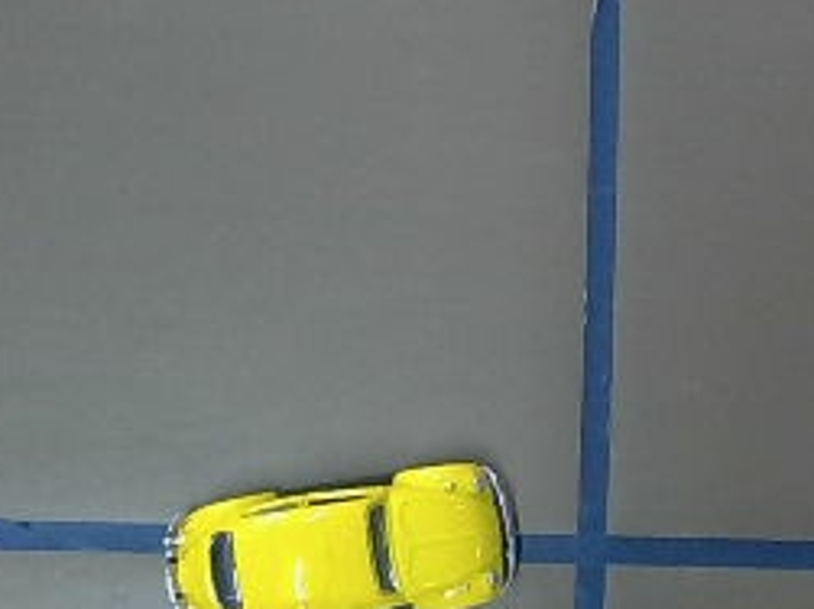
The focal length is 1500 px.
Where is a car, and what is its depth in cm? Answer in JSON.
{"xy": [267, 565], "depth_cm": 47.2}
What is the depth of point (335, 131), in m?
0.504
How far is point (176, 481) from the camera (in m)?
0.503
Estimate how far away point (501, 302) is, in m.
0.505
